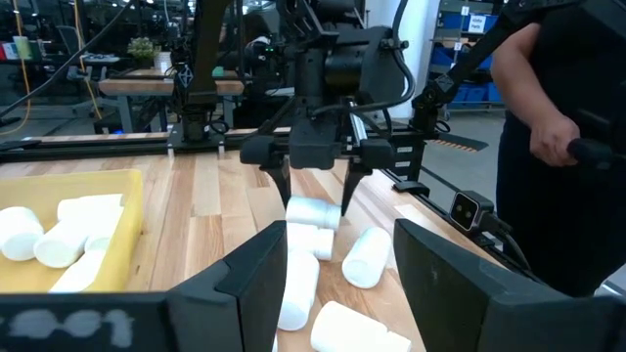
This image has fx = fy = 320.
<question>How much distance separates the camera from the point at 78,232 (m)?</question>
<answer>0.35 m</answer>
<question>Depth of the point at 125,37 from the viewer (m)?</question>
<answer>3.14 m</answer>
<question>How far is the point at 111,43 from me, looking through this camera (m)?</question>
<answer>3.14 m</answer>
